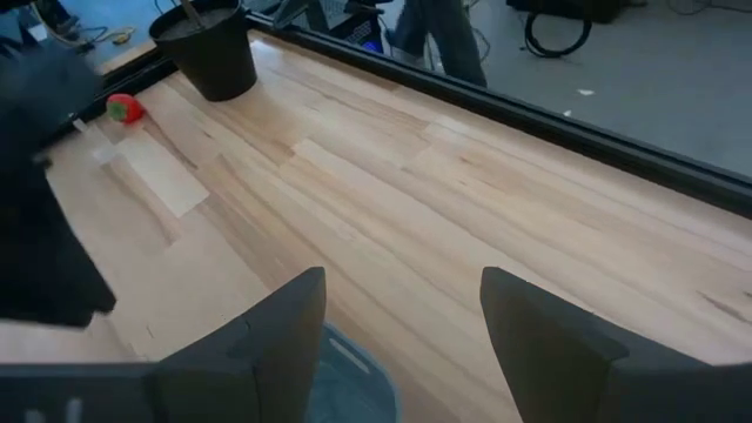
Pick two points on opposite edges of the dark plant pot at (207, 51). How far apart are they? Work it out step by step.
Actual size: about 9.4 cm
Edge pixels: (171, 58), (248, 43)
Apparent size = sqrt((248 - 171)^2 + (58 - 43)^2) = 78 px
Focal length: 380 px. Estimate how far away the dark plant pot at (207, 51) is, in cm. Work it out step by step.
Distance = focal length * actual size / apparent size = 380 * 9.4 / 78 = 45.8 cm
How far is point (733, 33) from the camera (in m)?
1.728
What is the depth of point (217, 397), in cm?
4.6
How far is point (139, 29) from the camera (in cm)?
298.1
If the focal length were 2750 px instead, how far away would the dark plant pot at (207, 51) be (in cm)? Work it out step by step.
Distance = focal length * actual size / apparent size = 2750 * 9.4 / 78 = 331.4 cm
